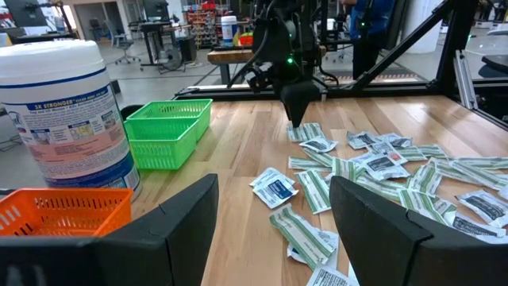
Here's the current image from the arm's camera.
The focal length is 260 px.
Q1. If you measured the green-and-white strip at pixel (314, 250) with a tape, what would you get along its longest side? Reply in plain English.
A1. Roughly 3 in.

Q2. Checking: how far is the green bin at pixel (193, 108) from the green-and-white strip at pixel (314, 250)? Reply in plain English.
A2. Approximately 18 in.

